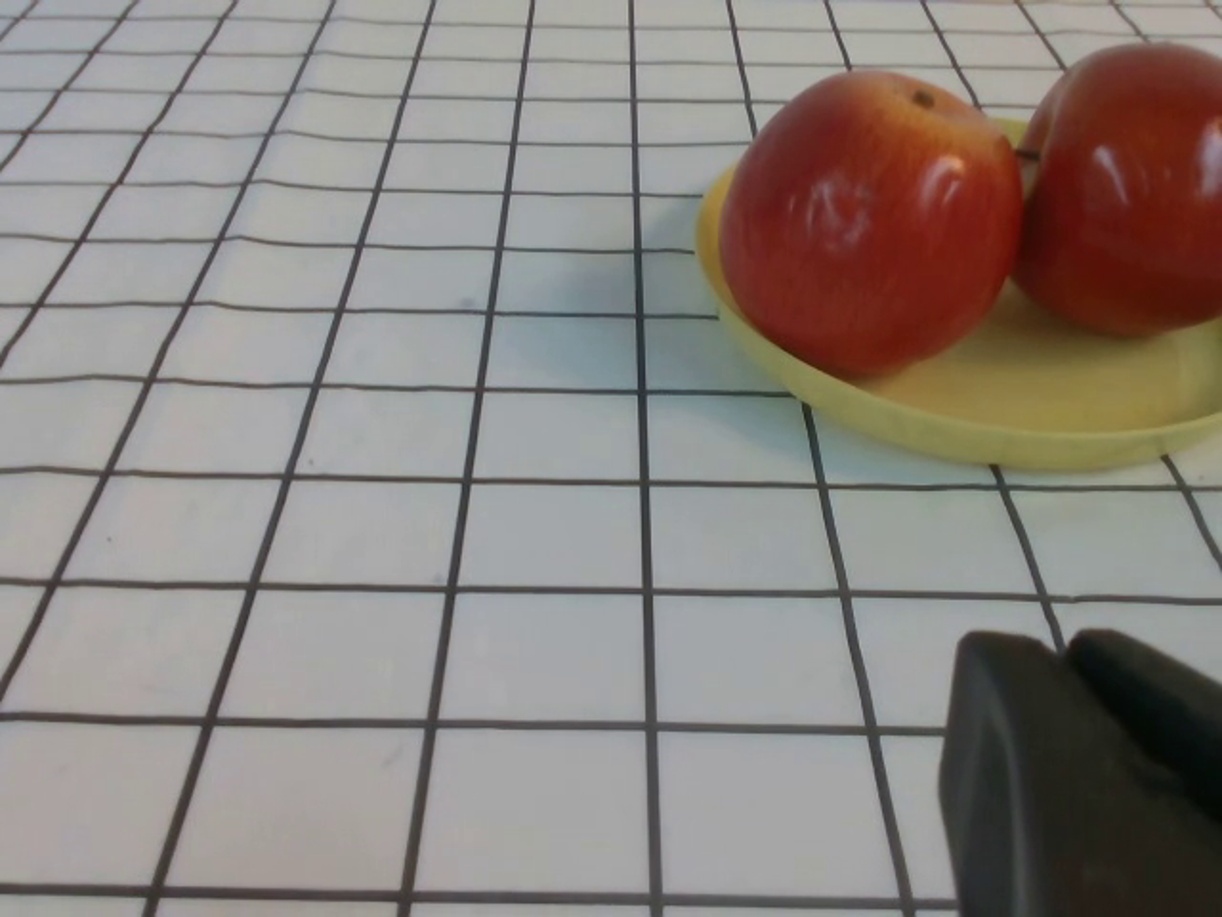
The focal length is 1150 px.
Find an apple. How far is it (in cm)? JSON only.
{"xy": [871, 211], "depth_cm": 29.4}
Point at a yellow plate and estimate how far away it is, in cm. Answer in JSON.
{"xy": [1033, 392], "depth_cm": 34.0}
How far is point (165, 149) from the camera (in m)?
0.456
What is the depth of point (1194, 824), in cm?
7.9
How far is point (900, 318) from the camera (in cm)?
30.6
